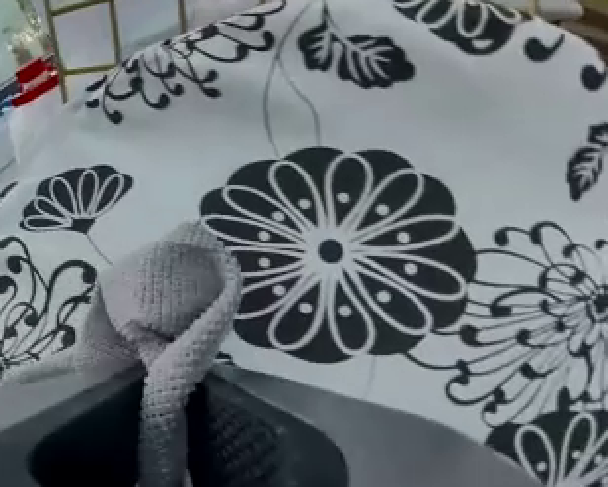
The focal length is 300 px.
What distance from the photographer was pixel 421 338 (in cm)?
11.1

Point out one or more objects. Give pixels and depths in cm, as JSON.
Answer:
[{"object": "grey cloth", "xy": [168, 286], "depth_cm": 9.1}]

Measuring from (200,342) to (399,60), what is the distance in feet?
0.385

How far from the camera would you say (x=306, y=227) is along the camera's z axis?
12.1 centimetres

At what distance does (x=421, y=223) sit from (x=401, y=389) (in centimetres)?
5.8

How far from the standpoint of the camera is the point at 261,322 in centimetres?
11.5

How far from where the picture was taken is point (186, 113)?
0.375ft

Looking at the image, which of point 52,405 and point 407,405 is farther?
point 407,405

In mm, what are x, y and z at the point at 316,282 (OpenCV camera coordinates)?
(5, 15, 118)

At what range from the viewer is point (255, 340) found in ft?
0.371

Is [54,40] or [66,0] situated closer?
[54,40]

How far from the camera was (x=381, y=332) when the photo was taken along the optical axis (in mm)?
113

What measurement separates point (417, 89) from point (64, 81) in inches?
6.96

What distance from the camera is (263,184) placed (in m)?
0.123

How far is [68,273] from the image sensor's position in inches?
4.26

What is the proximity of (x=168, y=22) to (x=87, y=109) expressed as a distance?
0.604 metres

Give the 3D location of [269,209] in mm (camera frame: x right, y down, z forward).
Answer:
(-13, -13, 122)

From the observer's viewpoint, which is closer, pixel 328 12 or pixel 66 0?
pixel 328 12
